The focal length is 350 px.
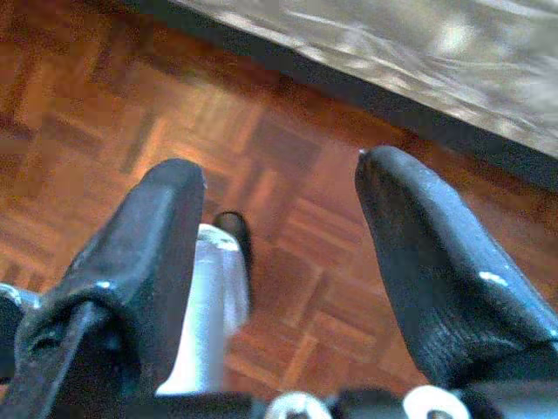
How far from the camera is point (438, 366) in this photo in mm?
65

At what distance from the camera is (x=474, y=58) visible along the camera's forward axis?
1.109 feet

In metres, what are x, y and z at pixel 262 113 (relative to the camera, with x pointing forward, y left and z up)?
(0.641, 0.028, 0.170)

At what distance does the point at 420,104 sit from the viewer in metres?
0.49

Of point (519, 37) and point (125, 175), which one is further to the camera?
point (125, 175)

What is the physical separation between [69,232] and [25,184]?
12.7cm

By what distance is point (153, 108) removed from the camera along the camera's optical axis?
654mm

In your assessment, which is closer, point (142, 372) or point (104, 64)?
point (142, 372)

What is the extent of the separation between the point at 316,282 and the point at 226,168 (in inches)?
10.76

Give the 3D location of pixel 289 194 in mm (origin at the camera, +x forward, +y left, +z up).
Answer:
(651, -22, 23)

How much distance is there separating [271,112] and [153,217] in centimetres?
60.1

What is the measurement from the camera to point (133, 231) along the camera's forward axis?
0.06 m

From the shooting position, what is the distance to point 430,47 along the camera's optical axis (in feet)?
1.15

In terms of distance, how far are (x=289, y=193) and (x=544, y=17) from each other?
44.3 centimetres

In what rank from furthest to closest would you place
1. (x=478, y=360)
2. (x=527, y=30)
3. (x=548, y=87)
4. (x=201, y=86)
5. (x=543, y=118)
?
1. (x=201, y=86)
2. (x=543, y=118)
3. (x=548, y=87)
4. (x=527, y=30)
5. (x=478, y=360)

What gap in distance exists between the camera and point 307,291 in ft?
2.19

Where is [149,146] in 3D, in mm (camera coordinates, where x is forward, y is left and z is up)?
(661, 244, 114)

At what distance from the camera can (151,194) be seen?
0.228 ft

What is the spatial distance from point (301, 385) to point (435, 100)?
0.56m

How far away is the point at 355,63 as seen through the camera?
45.6cm

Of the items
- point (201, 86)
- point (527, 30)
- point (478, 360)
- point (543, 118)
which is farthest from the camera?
point (201, 86)

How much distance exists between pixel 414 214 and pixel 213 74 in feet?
2.09
